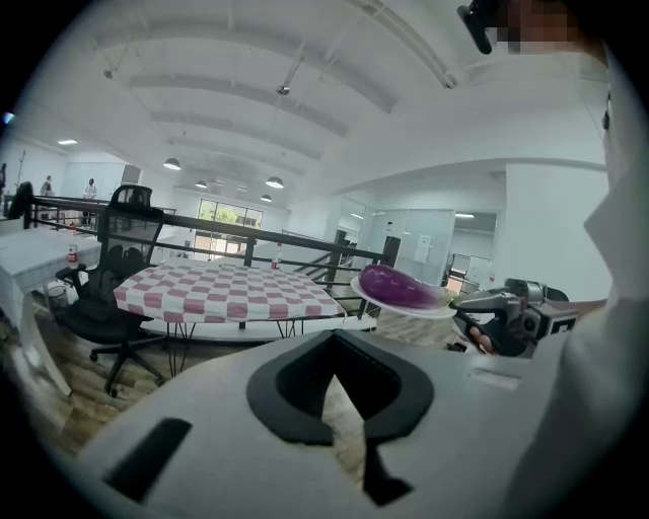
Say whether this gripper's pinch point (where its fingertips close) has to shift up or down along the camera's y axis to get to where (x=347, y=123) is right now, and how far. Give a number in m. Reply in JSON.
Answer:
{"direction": "up", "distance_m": 3.299}

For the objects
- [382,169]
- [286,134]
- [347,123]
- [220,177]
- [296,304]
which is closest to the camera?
[296,304]

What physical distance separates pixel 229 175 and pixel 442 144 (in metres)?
7.41

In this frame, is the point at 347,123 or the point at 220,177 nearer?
the point at 347,123

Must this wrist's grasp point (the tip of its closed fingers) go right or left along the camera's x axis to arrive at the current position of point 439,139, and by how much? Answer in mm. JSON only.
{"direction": "right", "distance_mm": 1409}

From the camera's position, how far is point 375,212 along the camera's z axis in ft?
16.95

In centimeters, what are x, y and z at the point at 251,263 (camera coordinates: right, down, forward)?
(-71.7, 4.5, 134.8)

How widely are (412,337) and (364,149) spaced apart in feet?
11.55

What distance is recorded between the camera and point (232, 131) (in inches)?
127.87

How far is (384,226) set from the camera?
4.76 metres

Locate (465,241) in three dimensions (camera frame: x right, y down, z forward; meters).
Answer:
(5.522, -0.665, 4.953)

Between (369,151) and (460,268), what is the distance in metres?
5.80

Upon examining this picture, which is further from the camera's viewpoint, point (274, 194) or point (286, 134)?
point (274, 194)

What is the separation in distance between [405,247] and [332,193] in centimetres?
247.9

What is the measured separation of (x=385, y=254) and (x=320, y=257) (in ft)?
5.12

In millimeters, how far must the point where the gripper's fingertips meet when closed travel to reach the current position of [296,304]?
673

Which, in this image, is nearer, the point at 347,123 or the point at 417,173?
the point at 417,173

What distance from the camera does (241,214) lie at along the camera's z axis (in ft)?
20.25

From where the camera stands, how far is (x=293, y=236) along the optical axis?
135.3 cm

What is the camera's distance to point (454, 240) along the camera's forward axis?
536.7 cm

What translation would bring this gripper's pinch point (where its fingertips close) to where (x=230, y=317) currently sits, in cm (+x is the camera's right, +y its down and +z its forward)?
(-42.5, 20.1, 45.6)

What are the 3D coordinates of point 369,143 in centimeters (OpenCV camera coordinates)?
(81.2, -228.6, 258.1)

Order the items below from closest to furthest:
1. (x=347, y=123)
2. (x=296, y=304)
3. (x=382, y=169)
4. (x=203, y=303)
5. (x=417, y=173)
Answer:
(x=203, y=303), (x=296, y=304), (x=417, y=173), (x=382, y=169), (x=347, y=123)

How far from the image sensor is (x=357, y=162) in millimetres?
2854

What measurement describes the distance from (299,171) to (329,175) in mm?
2358

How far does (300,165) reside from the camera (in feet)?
16.69

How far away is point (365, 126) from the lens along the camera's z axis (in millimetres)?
2698
